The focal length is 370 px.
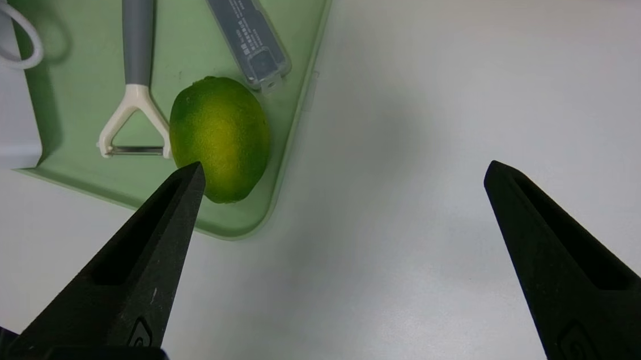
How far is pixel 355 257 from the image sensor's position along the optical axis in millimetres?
268

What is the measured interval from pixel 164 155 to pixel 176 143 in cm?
7.0

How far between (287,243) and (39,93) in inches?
10.26

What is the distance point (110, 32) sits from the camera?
0.310 meters

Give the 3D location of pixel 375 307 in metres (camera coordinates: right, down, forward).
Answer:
(0.039, 0.092, 0.263)

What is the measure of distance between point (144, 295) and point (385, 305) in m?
0.211

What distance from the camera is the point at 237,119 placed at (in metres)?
0.229

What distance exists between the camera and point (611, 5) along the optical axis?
24.9 centimetres

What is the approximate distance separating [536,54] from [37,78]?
404mm

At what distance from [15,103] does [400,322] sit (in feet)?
1.124

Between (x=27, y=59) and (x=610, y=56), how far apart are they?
457 mm

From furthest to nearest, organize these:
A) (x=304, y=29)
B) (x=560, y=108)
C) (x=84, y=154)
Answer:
(x=84, y=154), (x=304, y=29), (x=560, y=108)

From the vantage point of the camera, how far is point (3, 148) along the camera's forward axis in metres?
0.288

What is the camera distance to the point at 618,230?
0.240 metres

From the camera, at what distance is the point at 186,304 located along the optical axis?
28.8cm

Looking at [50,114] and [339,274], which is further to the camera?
[50,114]

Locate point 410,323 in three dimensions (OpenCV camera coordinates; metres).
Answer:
(0.064, 0.102, 0.259)

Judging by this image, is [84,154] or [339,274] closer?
[339,274]

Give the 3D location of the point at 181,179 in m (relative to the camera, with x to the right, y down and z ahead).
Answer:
(-0.044, 0.000, 0.115)

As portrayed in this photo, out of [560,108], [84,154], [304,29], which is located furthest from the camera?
[84,154]

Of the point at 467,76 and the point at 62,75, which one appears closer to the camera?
the point at 467,76

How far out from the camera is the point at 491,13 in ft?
0.858

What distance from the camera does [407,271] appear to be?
261mm
